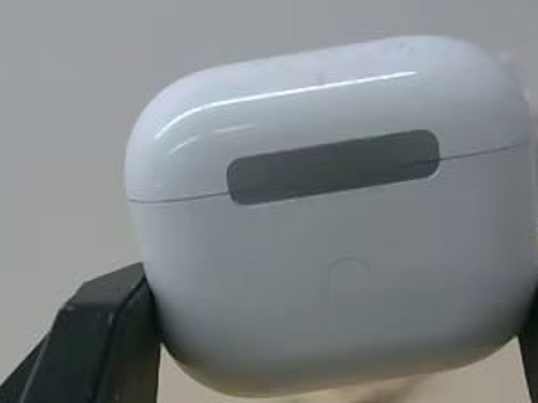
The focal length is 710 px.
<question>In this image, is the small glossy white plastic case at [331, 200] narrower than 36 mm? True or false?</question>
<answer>False.</answer>
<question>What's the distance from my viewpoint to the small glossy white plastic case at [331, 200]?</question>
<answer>Approximately 8.2 cm.</answer>
